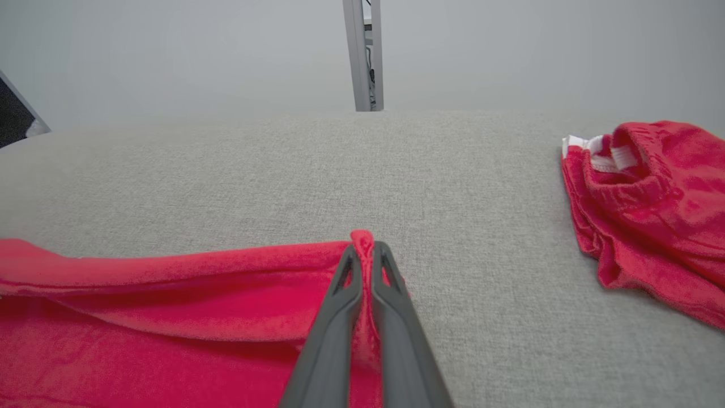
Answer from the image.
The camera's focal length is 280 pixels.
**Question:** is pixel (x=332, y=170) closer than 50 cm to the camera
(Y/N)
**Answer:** Y

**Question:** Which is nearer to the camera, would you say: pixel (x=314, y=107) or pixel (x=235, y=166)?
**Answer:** pixel (x=235, y=166)

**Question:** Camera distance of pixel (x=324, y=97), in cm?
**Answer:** 63.3

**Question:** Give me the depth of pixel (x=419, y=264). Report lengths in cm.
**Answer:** 17.4

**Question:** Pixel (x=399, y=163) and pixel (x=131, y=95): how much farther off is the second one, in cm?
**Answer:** 44.3

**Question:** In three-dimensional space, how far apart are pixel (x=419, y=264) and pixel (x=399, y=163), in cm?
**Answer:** 11.0

